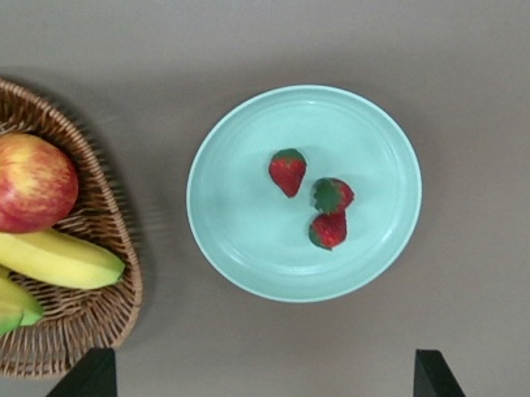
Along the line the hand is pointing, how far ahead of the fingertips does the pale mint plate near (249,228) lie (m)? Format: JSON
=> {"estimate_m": 0.287}
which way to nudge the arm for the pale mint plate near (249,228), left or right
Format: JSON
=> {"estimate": "left"}
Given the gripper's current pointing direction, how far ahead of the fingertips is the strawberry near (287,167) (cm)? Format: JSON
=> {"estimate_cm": 24.6}
